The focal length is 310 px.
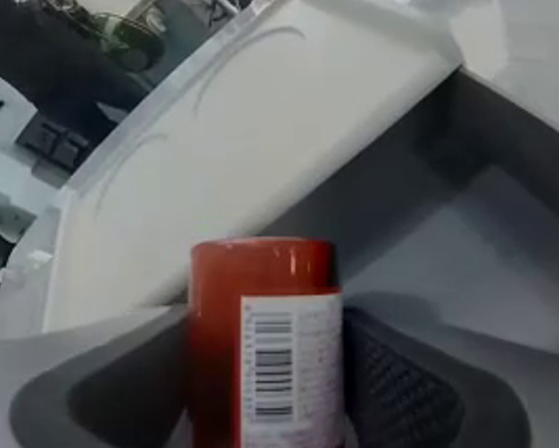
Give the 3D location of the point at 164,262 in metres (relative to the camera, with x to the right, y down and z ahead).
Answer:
(-0.050, 0.018, 0.134)

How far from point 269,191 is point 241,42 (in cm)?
12.2

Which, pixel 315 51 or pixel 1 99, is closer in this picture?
pixel 315 51

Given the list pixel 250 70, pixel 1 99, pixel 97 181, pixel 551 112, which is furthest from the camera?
pixel 1 99

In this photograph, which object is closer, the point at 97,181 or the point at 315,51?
the point at 315,51

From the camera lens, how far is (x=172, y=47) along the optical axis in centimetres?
165.8

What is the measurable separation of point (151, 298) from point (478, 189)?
0.15 m

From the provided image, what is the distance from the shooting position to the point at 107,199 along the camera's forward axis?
0.632 feet

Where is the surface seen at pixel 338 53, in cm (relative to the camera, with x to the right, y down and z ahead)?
(2.7, -7.4, 12.3)

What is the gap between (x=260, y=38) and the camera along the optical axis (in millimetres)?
168

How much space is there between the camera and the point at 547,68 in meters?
0.12

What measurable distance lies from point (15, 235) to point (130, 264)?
356.3 cm

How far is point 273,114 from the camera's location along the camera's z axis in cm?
13.2

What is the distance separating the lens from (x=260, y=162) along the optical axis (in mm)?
124

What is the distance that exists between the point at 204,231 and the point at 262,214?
28 mm

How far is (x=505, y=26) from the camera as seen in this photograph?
143 mm

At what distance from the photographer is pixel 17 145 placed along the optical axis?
1.99 meters

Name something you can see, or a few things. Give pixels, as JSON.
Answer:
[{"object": "small bottle", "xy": [264, 402]}]
